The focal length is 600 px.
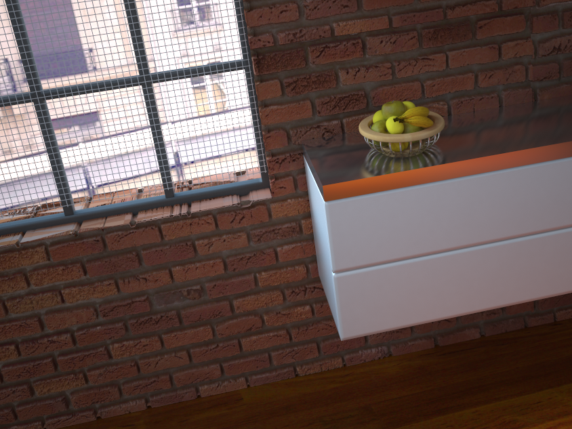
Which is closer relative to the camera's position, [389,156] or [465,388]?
[389,156]

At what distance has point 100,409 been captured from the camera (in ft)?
7.03

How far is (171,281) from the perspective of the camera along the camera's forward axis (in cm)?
196

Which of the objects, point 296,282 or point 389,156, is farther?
point 296,282

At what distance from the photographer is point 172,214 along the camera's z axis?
1858mm

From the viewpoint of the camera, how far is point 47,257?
73.4 inches

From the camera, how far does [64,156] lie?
17.2ft

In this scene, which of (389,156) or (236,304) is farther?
(236,304)

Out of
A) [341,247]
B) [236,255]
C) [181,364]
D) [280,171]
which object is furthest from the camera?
[181,364]

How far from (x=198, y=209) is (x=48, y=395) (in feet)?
2.69

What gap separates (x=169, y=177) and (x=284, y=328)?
0.66 meters

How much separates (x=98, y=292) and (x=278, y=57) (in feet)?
3.04

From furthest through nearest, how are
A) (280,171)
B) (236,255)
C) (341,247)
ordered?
(236,255), (280,171), (341,247)

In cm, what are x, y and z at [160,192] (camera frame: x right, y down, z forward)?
(-42, -8, 202)

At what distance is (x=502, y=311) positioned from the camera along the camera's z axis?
2208 mm

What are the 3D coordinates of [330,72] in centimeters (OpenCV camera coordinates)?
(13, -42, 172)

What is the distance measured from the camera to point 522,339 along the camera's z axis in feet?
7.19

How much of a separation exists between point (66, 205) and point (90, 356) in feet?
1.68

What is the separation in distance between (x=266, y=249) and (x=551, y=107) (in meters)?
0.99

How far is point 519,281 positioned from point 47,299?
4.64 feet

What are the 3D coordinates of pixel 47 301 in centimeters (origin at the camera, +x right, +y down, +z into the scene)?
(-74, 26, 193)

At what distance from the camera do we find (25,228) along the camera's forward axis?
1.89 m

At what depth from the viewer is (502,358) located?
83.7 inches
